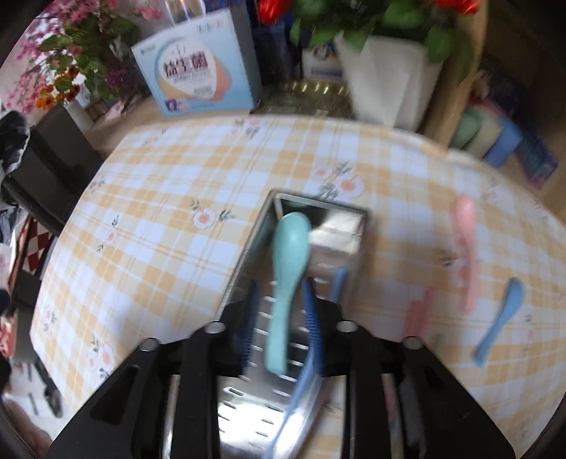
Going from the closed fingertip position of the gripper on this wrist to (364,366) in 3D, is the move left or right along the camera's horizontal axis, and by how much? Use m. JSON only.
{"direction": "right", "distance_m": 0.026}

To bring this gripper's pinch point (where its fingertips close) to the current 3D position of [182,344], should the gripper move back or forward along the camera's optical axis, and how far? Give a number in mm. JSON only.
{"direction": "back", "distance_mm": 61}

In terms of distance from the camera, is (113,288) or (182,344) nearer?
(182,344)

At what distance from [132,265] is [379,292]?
287 millimetres

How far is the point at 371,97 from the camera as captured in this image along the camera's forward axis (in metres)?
0.26

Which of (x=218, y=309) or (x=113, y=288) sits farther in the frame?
(x=113, y=288)

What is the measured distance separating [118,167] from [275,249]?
38.9 cm

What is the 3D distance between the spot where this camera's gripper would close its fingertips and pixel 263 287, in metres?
0.08

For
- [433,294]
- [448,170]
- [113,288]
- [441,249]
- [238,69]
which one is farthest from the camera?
[238,69]

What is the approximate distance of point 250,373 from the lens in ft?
0.55

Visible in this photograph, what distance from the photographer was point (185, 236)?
0.24 m

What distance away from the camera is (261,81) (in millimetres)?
433

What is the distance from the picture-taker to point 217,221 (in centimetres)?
24.7

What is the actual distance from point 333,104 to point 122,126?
662 mm

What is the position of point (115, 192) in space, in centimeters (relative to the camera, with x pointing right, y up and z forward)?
(-29.6, 7.5, 30.8)

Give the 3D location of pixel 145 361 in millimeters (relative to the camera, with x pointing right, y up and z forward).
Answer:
(-45, -43, 54)

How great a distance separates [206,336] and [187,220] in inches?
8.23

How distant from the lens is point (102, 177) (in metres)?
0.34

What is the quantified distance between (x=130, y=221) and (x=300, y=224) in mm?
247

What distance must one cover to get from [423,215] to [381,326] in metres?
0.14

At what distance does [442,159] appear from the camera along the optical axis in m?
0.25

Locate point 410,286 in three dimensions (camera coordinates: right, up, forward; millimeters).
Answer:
(130, -51, 185)

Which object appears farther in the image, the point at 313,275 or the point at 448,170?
the point at 448,170

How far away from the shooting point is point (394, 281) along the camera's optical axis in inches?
7.49

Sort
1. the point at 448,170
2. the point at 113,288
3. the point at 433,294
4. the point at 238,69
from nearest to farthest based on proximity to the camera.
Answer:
the point at 433,294 < the point at 113,288 < the point at 448,170 < the point at 238,69

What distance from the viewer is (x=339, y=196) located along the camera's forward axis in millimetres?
245

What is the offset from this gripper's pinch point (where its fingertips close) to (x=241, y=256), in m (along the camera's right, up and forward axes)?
(-0.032, 0.018, 0.048)
